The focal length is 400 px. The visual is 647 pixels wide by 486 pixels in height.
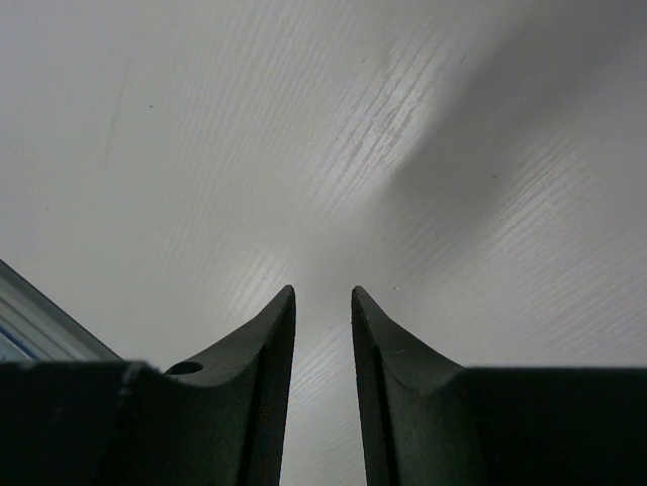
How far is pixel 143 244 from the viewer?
273 mm

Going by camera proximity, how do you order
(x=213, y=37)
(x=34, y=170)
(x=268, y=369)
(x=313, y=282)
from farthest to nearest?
(x=34, y=170) > (x=313, y=282) > (x=213, y=37) > (x=268, y=369)

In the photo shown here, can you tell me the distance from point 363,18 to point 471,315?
0.151 metres

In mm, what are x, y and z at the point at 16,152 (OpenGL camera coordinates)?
(-221, 66, -278)

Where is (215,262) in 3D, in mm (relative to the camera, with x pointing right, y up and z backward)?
(-73, -11, -256)

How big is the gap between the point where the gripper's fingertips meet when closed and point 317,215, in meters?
0.072

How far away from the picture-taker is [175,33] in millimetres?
195

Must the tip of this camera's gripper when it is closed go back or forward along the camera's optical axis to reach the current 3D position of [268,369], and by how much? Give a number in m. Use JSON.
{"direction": "back", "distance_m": 0.068}

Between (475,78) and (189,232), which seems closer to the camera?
(475,78)

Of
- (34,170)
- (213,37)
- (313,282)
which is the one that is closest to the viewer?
(213,37)

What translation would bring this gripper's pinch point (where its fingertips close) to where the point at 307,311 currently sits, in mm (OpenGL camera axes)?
(-11, -24, -97)

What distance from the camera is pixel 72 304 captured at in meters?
0.340

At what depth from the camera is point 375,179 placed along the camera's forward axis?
0.632 ft

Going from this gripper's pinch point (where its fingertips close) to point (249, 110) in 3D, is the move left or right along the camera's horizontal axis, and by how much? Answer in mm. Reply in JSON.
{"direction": "left", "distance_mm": 39}

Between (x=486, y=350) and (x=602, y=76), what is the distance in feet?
0.456

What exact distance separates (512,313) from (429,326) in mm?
44

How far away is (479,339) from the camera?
0.697ft

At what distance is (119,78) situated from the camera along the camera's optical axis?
21.8 centimetres

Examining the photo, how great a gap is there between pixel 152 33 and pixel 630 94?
0.704 feet

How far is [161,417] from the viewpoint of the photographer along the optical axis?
38mm

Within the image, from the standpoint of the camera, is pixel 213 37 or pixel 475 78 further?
pixel 213 37

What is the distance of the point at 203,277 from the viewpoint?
26.6 cm

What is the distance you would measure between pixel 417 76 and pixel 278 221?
0.343 feet

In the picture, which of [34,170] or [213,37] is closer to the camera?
[213,37]

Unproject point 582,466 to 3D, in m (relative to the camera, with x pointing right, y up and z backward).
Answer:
(0.020, -0.017, -0.030)

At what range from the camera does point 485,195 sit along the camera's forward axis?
17.8 centimetres

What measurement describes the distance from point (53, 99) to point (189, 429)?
10.83 inches
